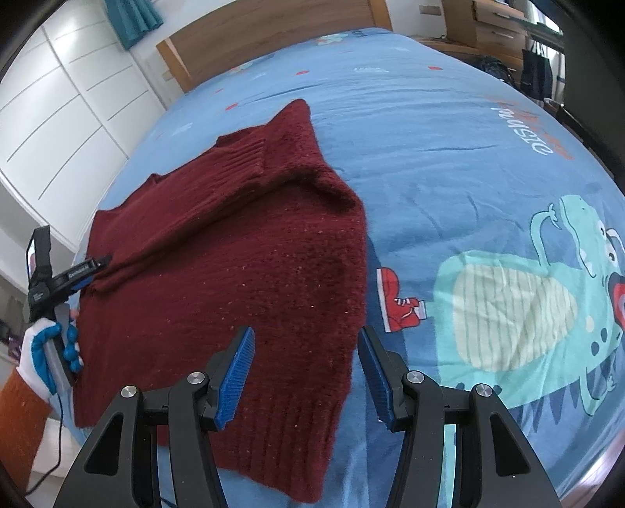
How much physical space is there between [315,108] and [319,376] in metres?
0.407

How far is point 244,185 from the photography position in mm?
217

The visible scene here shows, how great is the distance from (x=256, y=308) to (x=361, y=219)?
4.12 inches

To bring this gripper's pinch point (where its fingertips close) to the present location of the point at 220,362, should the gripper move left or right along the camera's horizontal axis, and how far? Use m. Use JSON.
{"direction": "left", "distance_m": 0.035}

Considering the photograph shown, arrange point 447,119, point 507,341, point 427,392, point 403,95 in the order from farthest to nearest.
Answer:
point 403,95 > point 447,119 > point 507,341 > point 427,392

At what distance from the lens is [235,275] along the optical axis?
19.5 centimetres

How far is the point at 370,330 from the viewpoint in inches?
4.12

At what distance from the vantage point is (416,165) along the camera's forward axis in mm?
218

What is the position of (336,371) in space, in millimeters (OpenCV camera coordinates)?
(16, 58, 125)

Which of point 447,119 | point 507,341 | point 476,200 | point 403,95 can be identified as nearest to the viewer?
point 507,341

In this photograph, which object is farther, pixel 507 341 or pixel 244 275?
pixel 244 275

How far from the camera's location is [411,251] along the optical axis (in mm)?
172

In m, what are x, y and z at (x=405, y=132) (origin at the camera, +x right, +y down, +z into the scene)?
(0.123, -0.172, 0.255)

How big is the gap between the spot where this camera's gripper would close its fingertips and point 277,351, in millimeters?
42

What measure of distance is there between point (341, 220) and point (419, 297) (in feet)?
0.270

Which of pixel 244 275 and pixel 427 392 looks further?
pixel 244 275

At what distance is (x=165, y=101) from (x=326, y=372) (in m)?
2.135

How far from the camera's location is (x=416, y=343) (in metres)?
0.145

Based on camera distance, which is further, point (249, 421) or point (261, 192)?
point (261, 192)

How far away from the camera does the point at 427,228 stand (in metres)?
0.177

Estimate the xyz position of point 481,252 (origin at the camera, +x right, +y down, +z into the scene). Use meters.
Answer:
(0.134, -0.011, 0.153)

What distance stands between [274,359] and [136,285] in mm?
214

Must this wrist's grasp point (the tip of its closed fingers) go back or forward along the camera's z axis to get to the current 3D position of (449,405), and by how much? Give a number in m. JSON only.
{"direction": "back", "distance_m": 0.066}

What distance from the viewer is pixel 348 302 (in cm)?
14.3

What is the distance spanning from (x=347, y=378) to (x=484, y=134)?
333 millimetres

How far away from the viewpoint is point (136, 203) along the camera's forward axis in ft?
1.094

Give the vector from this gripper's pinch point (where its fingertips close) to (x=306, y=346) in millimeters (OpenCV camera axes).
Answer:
(-2, 16, 23)
